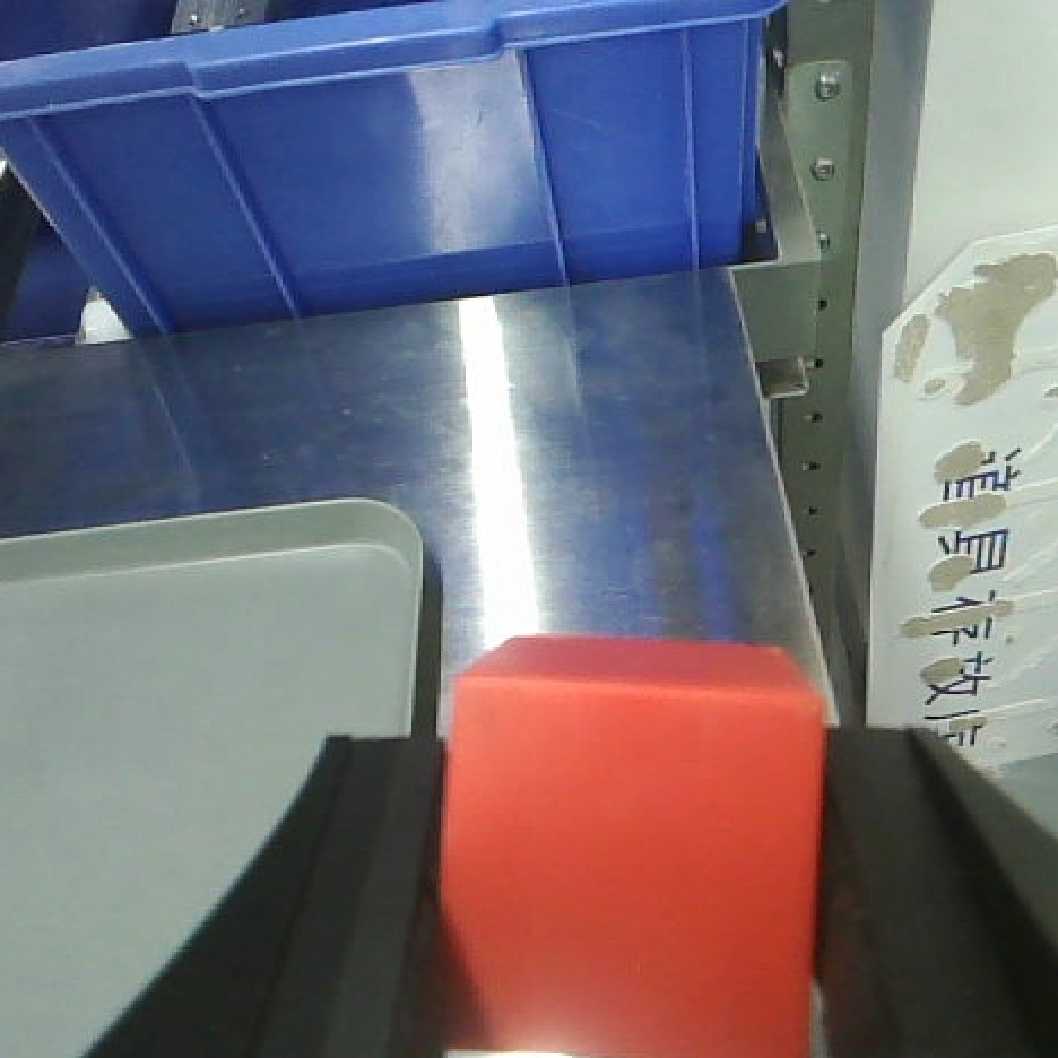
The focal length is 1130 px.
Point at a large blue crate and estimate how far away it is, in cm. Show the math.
Position in the image: (337, 157)
Endpoints: (14, 166), (753, 166)
Span in pixels = 753 − 14 = 739 px
Real span ≈ 31.5 cm
Distance = focal length × real span / span in pixels = 1130 × 31.5 / 739 = 48.2 cm
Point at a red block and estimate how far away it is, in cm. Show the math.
Position in the image: (634, 781)
Endpoints: (444, 843), (817, 862)
Span in pixels = √((817 − 444)² + (862 − 843)²) = 373 px
Real span ≈ 3.2 cm
Distance = focal length × real span / span in pixels = 1130 × 3.2 / 373 = 9.7 cm
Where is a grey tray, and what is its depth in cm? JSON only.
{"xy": [125, 695], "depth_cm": 38.9}
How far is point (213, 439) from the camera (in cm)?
48.3
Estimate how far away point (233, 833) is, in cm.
35.1
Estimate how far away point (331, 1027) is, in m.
0.08
